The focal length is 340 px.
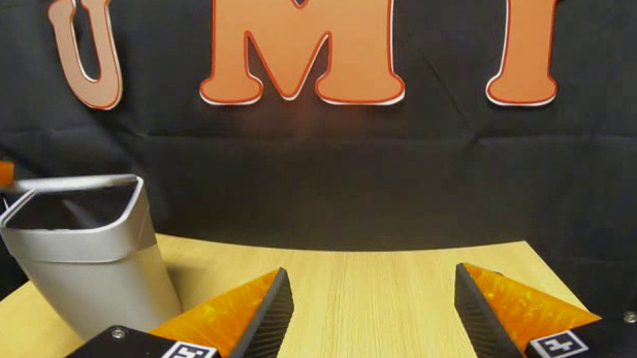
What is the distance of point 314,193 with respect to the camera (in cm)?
67.7

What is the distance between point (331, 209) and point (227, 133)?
273 millimetres

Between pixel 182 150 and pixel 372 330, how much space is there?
0.519 metres

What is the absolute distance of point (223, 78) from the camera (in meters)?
0.560

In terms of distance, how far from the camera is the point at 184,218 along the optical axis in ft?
2.367

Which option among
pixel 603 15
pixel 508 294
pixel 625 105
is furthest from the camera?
pixel 625 105

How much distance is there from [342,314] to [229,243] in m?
0.341

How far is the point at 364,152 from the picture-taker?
0.623 m

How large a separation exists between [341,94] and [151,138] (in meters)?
0.398

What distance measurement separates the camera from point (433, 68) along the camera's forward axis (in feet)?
1.756

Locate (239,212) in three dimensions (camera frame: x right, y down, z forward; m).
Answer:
(-0.171, 0.083, 0.704)

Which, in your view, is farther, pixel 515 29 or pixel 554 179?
pixel 554 179

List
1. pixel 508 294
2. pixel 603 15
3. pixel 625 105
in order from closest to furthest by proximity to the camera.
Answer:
pixel 508 294, pixel 603 15, pixel 625 105

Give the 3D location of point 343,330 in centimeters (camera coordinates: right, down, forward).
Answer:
(3.4, 30.4, 52.9)

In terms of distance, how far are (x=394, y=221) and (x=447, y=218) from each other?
0.384ft

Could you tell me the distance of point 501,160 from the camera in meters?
0.609

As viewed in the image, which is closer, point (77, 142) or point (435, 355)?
point (435, 355)

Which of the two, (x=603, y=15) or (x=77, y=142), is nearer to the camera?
(x=603, y=15)

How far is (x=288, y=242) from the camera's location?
0.746 meters

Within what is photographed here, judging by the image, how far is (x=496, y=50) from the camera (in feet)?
1.651

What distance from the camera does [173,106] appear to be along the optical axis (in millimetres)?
587

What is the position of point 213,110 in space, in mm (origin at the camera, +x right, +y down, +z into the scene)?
(-199, -137, 592)

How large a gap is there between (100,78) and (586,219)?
3.921 feet
